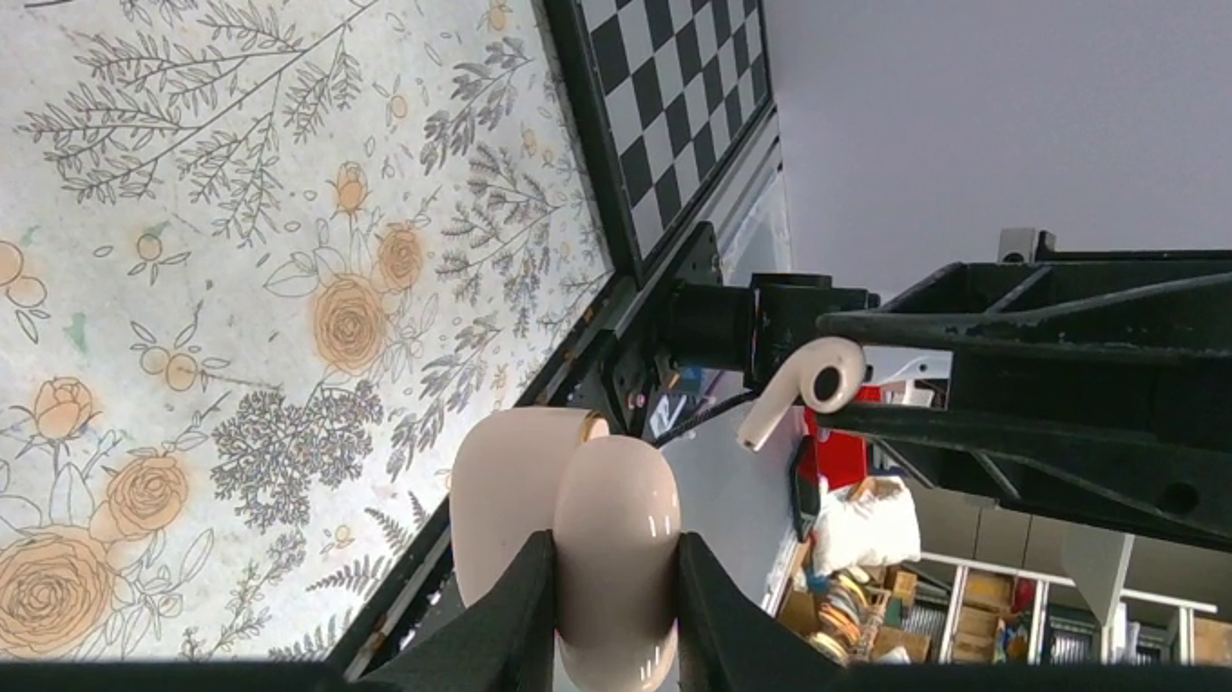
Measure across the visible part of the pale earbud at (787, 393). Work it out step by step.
Real span ≈ 2.8 cm
Endpoints: (746, 415), (863, 356)
Span in pixels = √((863 - 746)² + (415 - 356)²) = 131 px
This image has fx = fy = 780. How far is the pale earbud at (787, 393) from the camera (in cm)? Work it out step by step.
Depth = focal length · real span / span in pixels = 780 · 2.8 / 131 = 16.7 cm
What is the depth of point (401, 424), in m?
0.365
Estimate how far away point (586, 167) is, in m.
0.479
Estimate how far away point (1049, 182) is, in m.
0.722
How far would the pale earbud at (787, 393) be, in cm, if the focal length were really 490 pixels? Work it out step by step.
Depth = focal length · real span / span in pixels = 490 · 2.8 / 131 = 10.5 cm
